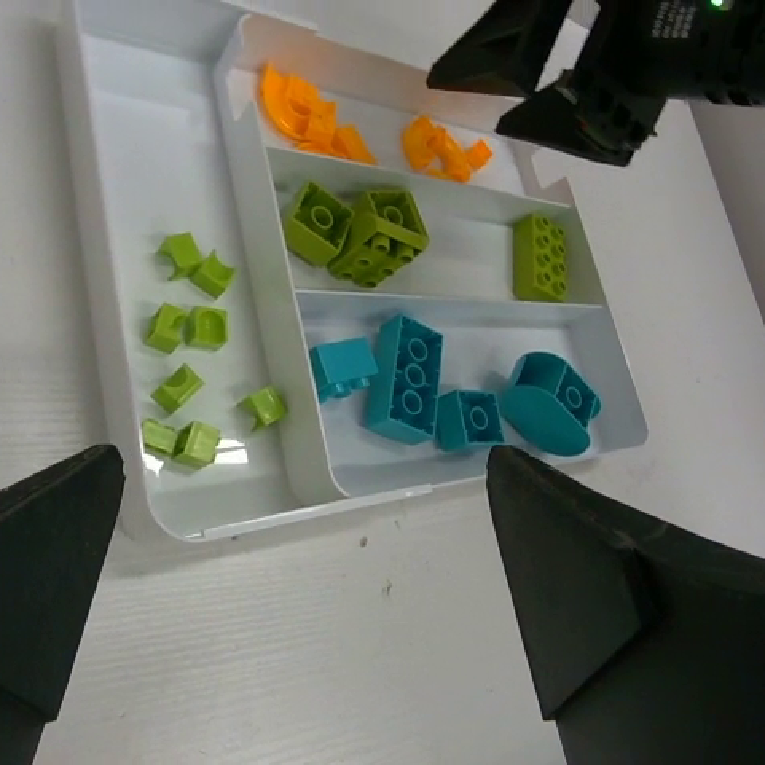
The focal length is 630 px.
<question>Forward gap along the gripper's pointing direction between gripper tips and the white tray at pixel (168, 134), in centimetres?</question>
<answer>22.5 cm.</answer>
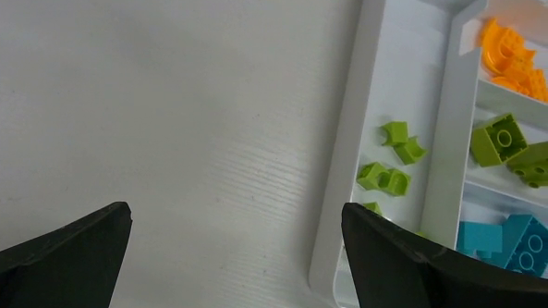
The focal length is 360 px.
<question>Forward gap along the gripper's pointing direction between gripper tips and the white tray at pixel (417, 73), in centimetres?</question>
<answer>16.6 cm.</answer>
